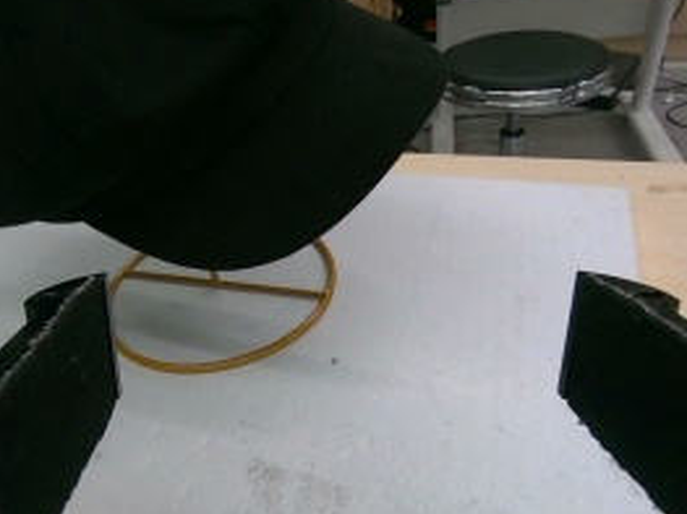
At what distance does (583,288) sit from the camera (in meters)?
0.100

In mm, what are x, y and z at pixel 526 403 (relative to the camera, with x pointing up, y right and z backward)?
(-70, 87, -281)

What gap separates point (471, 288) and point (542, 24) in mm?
1627

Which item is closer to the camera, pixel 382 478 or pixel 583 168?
pixel 382 478

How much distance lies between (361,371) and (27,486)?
24.7cm

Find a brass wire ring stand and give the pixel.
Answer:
(231,314)

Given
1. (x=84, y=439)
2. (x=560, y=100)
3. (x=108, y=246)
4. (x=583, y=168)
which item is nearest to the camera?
(x=84, y=439)

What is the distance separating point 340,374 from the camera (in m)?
0.305

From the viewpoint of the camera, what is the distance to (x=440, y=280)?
1.185ft

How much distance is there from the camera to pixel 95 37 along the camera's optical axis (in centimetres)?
19.7

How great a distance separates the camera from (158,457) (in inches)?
10.54

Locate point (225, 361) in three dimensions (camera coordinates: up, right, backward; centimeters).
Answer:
(-5.9, -6.6, -31.3)

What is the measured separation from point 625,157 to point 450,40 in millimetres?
611

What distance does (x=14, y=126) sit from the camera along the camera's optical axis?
0.204 metres

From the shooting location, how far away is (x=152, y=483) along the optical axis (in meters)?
0.256

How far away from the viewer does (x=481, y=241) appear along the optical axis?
391 millimetres

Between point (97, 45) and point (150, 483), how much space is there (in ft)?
0.634
